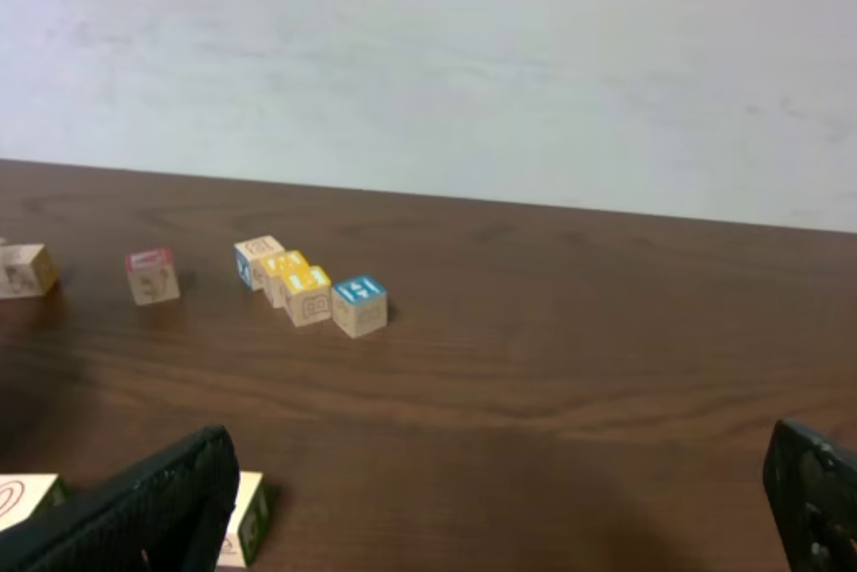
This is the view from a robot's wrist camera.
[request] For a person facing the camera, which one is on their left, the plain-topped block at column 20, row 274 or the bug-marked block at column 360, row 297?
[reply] The bug-marked block.
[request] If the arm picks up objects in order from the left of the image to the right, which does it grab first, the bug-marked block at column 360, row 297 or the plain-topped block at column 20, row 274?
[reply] The plain-topped block.
